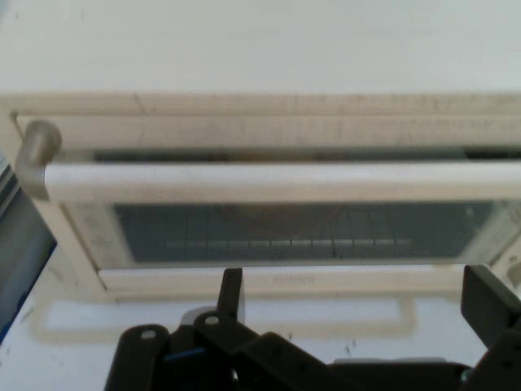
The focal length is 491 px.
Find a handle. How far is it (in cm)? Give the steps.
Location: (277, 181)
Edges: (18, 158), (494, 199)
Apparent size = √((494 − 18)² + (199 − 158)²) = 478 px
True size ≈ 29.2 cm
Distance = focal length × true size / apparent size = 491 × 29.2 / 478 = 30.0 cm
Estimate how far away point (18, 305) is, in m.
0.56
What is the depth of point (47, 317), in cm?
54.4
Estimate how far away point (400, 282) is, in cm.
51.2
